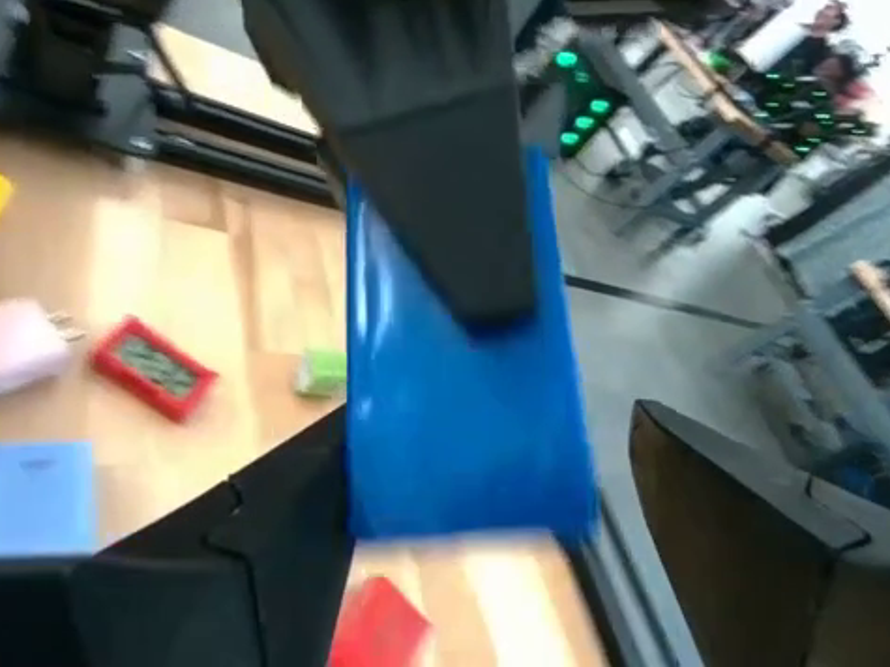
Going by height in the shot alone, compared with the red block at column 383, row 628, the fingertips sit higher.
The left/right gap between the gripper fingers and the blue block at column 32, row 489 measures 19.7cm left.
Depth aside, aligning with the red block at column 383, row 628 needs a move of 4.6cm left and 21.3cm down.
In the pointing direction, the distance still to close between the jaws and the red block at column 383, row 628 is 15.3cm.
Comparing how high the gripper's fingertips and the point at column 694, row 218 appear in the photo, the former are lower.
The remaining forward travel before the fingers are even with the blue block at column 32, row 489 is 13.1cm.
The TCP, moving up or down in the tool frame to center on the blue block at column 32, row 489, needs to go 10.8cm down.
